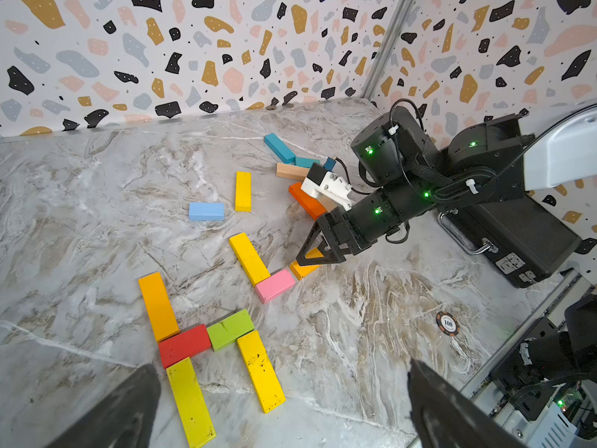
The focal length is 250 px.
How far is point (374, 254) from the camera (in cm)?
48.3
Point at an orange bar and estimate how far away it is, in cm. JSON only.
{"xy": [312, 209], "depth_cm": 49.7}
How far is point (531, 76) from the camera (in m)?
0.559
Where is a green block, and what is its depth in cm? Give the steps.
Pixel: (235, 325)
Endpoints: (210, 340), (250, 319)
Apparent size = √((250 - 210)² + (340 - 319)²) = 45 px
Real size ≈ 5.8 cm
Distance from the camera = focal length × real size / apparent size = 250 × 5.8 / 45 = 32.2 cm
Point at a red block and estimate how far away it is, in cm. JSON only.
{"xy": [190, 342], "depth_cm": 32.6}
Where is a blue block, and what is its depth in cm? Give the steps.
Pixel: (275, 143)
Endpoints: (266, 135), (293, 162)
Apparent size = √((293 - 266)² + (162 - 135)²) = 38 px
Real size ≈ 9.3 cm
Distance from the camera = focal length × real size / apparent size = 250 × 9.3 / 38 = 61.2 cm
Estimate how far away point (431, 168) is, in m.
0.274
